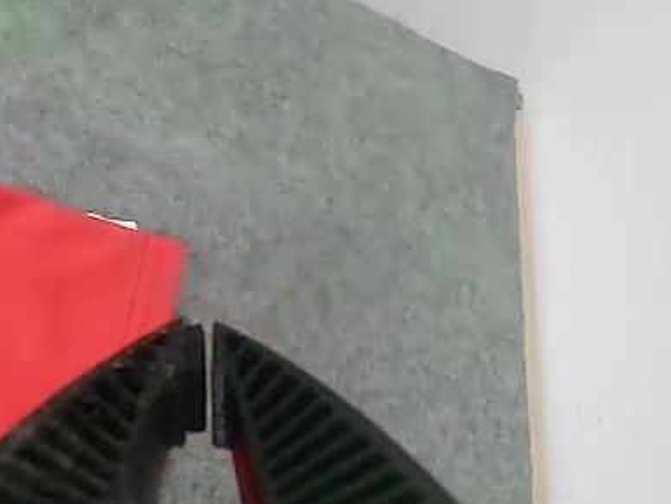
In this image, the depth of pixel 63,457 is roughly 0.10 m.
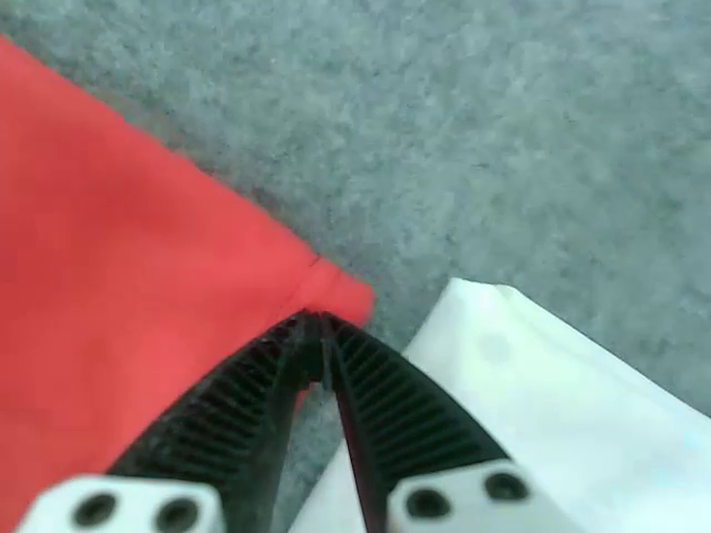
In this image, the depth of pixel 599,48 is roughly 0.15 m.
